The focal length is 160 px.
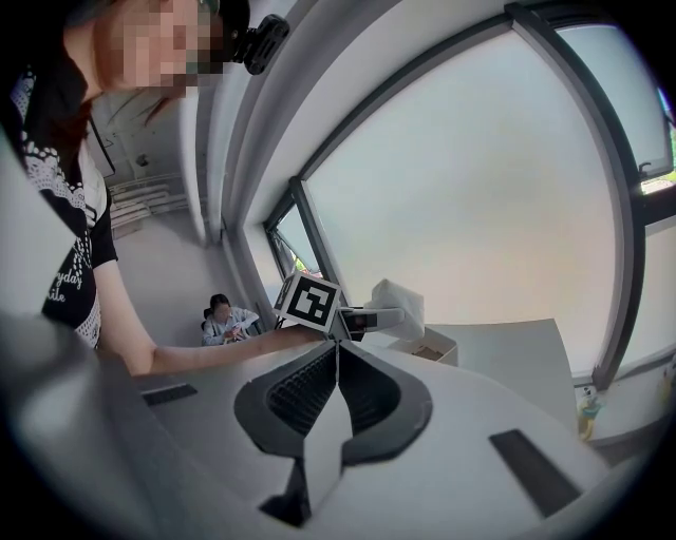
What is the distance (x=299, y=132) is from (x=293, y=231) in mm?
1036

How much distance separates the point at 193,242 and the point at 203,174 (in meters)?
1.07

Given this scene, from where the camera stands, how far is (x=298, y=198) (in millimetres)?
1127

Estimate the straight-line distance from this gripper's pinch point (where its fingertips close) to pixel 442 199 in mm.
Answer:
752

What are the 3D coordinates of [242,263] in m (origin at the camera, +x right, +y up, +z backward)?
(-1.374, 0.063, -2.054)

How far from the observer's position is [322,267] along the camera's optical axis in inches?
46.26

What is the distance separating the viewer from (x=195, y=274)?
6.348ft

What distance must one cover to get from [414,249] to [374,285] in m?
0.37

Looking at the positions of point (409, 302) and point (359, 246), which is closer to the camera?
point (409, 302)

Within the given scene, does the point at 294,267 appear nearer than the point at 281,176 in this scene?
No

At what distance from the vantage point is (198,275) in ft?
6.40

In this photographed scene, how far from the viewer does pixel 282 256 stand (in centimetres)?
180.5

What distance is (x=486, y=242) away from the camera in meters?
0.52

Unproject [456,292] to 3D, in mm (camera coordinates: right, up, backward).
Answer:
(570, -122, -670)

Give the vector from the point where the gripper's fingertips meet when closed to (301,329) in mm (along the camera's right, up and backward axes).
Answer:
(-46, -34, -106)

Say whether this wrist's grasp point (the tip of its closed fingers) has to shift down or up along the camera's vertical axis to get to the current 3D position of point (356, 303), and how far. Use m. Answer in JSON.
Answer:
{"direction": "down", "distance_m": 0.225}

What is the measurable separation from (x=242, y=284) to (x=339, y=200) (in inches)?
71.82

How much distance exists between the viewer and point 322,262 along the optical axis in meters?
1.16

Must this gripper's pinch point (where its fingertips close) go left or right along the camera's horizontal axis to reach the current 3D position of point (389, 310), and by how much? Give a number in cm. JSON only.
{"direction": "right", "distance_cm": 8.3}

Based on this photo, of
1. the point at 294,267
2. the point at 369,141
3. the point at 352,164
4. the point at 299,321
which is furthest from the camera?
the point at 294,267

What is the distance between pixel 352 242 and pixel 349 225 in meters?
0.11

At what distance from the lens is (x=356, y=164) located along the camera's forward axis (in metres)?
0.83

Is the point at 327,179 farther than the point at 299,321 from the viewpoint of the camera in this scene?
Yes

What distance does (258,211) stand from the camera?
141.2 centimetres

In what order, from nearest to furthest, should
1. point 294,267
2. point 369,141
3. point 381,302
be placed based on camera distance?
point 381,302 → point 369,141 → point 294,267

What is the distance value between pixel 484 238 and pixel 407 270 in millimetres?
410

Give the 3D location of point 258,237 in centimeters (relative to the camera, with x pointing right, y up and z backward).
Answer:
(-93.3, 34.3, -170.0)
